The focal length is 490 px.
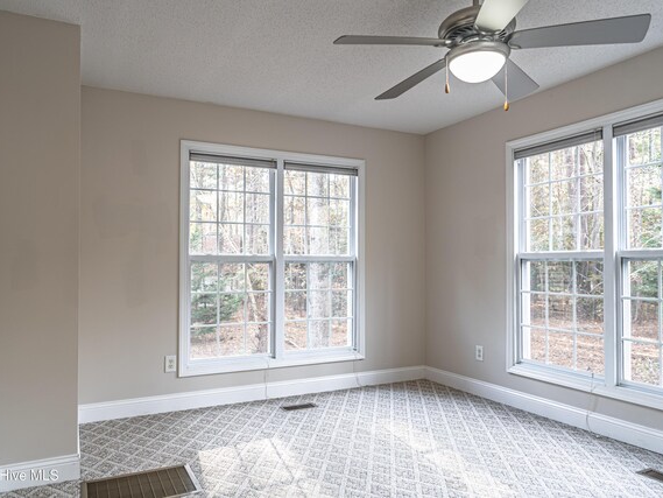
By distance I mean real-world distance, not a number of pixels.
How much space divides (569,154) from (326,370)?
2781 mm

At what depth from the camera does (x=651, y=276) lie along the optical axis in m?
3.27

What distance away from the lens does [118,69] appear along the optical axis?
11.3ft

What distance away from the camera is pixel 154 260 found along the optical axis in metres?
3.91

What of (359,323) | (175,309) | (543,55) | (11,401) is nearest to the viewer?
(11,401)

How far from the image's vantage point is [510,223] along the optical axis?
4.18 metres

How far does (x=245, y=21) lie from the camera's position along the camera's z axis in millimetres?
2775

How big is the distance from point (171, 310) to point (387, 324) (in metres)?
2.14

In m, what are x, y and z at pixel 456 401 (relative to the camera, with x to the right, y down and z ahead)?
(1.08, 1.32, 4.25)

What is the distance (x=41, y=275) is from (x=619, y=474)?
344cm

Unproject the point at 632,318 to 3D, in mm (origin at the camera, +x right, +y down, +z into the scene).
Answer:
(2056, 478, 3385)

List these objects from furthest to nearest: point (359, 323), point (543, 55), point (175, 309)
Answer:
point (359, 323), point (175, 309), point (543, 55)

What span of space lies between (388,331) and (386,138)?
1.98 m

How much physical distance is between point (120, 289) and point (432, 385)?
3.01m

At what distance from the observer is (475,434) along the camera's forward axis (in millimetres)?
3453

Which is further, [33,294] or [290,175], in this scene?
[290,175]

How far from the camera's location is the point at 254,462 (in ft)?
9.64

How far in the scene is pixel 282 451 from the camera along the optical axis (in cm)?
310

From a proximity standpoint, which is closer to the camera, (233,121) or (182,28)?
(182,28)

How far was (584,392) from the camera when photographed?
3562 mm

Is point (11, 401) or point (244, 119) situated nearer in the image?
point (11, 401)

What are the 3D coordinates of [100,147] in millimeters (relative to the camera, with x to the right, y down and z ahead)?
(-1772, -778, 3744)

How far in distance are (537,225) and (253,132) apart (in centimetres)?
256
